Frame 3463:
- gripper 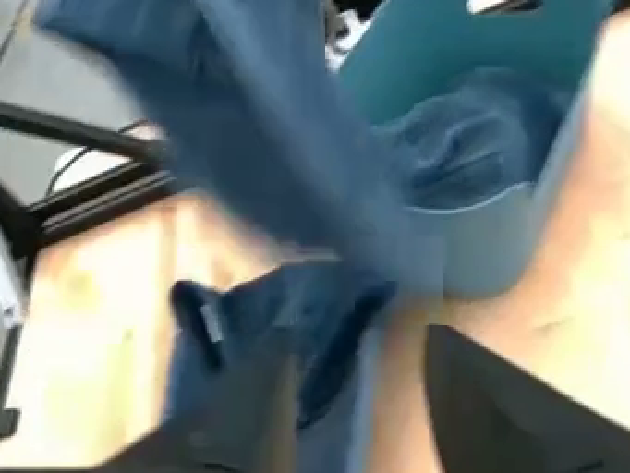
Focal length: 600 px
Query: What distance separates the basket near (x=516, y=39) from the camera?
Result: Looks like 545 mm.
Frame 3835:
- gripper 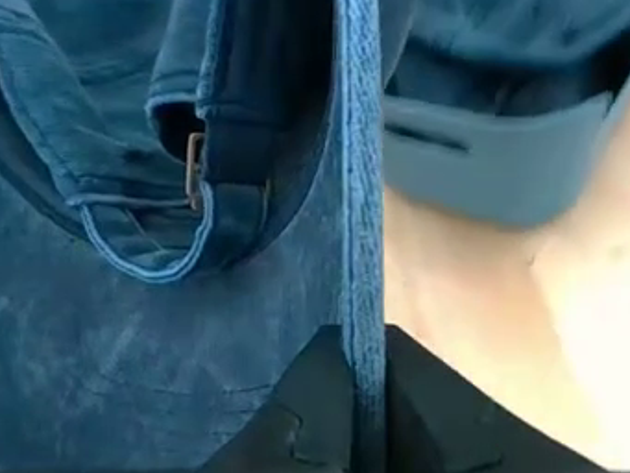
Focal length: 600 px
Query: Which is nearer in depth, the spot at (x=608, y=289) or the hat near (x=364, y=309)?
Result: Looks like the hat near (x=364, y=309).
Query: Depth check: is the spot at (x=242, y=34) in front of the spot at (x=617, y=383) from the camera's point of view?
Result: yes
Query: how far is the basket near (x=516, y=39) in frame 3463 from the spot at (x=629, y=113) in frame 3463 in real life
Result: Approximately 117 mm.
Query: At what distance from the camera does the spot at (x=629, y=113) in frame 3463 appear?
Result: 519 mm.
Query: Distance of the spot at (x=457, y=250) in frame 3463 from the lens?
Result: 399 mm or so.
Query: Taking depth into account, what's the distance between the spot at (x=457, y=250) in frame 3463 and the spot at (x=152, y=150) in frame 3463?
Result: It's about 381 mm.
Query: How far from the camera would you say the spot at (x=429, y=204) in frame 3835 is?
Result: Roughly 446 mm from the viewpoint.
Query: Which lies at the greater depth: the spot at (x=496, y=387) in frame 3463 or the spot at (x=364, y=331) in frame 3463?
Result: The spot at (x=364, y=331) in frame 3463 is deeper.
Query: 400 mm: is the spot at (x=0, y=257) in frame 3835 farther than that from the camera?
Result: no
